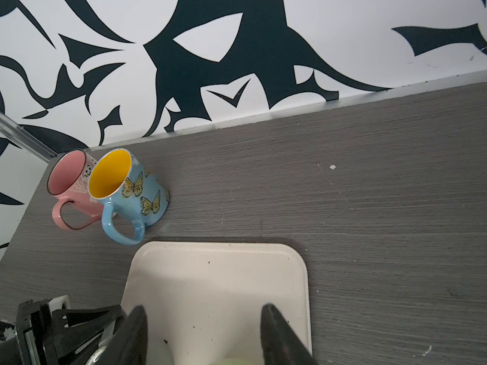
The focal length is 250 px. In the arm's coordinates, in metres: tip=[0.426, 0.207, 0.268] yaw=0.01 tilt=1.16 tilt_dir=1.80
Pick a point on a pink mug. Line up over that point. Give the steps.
Pink mug: at (61, 176)
Spot straight below the gripper: (307, 355)
Offset right in the image ≈ -0.352 m
Offset up in the image ≈ 0.246 m
Image right, in the arm's axes = (cos(yaw), sin(yaw)) = (cos(0.01), sin(0.01)) = (1.000, 0.010)
Image up, in the arm's axes = (-sin(yaw), cos(yaw)) = (-0.010, 1.000)
Move = offset right * image right + offset up * image up = -0.352 * (1.000, 0.010) + 0.246 * (-0.010, 1.000) = (-0.354, 0.242) m
Goal = tip + move = (0.426, 0.207) + (-0.354, 0.242) = (0.072, 0.449) m
Distance to move = sqrt((-0.354)^2 + 0.242^2) = 0.429 m
Already lined up (within 0.02 m)? 0.429 >= 0.02, so no
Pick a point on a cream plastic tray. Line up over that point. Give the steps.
Cream plastic tray: at (201, 287)
Spot straight below the gripper: (307, 355)
Offset right in the image ≈ -0.127 m
Offset up in the image ≈ 0.076 m
Image right, in the arm's axes = (cos(yaw), sin(yaw)) = (cos(0.01), sin(0.01)) = (1.000, 0.010)
Image up, in the arm's axes = (-sin(yaw), cos(yaw)) = (-0.010, 1.000)
Move = offset right * image right + offset up * image up = -0.127 * (1.000, 0.010) + 0.076 * (-0.010, 1.000) = (-0.128, 0.075) m
Goal = tip + move = (0.426, 0.207) + (-0.128, 0.075) = (0.298, 0.282) m
Distance to move = sqrt((-0.128)^2 + 0.075^2) = 0.148 m
Already lined up (within 0.02 m)? 0.148 >= 0.02, so no
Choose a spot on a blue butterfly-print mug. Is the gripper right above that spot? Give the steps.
Blue butterfly-print mug: at (124, 186)
Spot straight below the gripper: (307, 355)
Offset right in the image ≈ -0.197 m
Offset up in the image ≈ 0.186 m
Image right, in the arm's axes = (cos(yaw), sin(yaw)) = (cos(0.01), sin(0.01)) = (1.000, 0.010)
Image up, in the arm's axes = (-sin(yaw), cos(yaw)) = (-0.010, 1.000)
Move = offset right * image right + offset up * image up = -0.197 * (1.000, 0.010) + 0.186 * (-0.010, 1.000) = (-0.199, 0.184) m
Goal = tip + move = (0.426, 0.207) + (-0.199, 0.184) = (0.227, 0.391) m
Distance to move = sqrt((-0.199)^2 + 0.184^2) = 0.271 m
Lined up (within 0.02 m)? 0.271 >= 0.02, so no
